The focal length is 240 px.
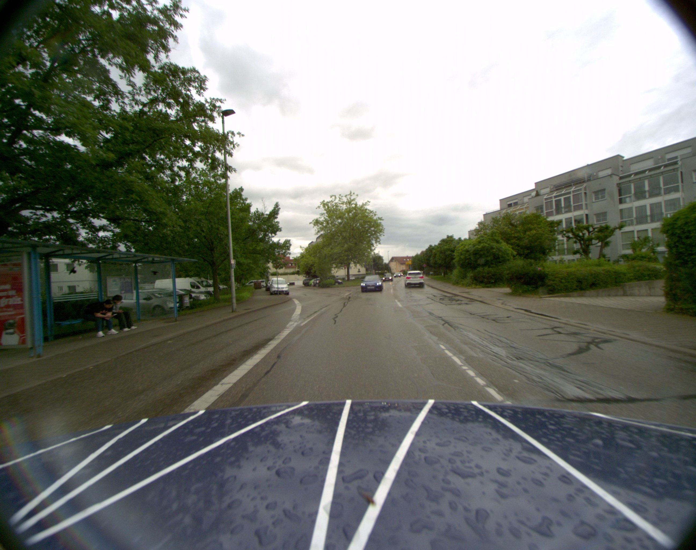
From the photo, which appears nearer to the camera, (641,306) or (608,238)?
(641,306)

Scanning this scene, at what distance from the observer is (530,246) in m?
23.5

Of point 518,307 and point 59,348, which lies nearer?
point 59,348

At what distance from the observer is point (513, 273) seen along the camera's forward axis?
12.6 metres

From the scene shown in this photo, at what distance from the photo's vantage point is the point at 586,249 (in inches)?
1072

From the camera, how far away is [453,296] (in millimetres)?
15393

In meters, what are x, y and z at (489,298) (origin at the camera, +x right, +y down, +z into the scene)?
(7.51, 1.11, 13.14)

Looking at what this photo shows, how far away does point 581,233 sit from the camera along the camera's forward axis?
26855mm

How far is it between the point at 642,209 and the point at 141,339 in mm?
44892

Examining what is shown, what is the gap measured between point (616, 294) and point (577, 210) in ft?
83.1

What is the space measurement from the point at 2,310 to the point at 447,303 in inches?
563

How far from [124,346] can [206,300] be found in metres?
10.8

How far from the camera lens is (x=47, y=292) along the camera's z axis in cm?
641

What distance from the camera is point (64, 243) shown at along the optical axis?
1100 cm

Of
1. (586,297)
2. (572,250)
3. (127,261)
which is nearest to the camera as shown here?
(127,261)

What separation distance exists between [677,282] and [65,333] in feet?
55.9

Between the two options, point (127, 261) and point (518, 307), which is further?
point (518, 307)

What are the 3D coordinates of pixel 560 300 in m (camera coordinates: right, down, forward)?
(9.33, 1.02, 10.82)

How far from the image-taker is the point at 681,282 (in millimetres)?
6062

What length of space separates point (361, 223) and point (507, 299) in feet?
102

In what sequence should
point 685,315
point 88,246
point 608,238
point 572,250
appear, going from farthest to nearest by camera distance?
point 572,250 > point 608,238 > point 88,246 > point 685,315

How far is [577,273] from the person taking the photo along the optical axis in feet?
38.6

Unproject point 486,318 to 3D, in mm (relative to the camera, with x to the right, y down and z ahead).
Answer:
(4765, 1401, 8518)
